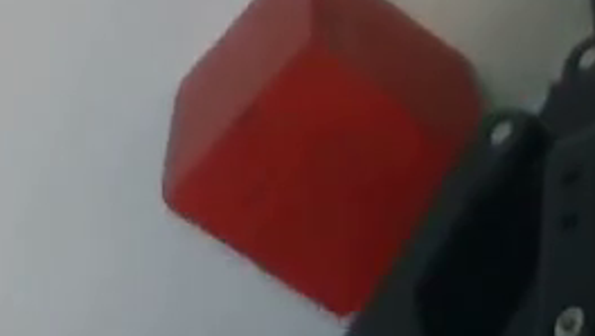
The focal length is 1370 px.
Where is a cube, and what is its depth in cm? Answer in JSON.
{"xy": [314, 134], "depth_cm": 26.8}
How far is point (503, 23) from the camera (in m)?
0.319
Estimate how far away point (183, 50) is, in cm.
31.5
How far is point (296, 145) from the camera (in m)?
0.269
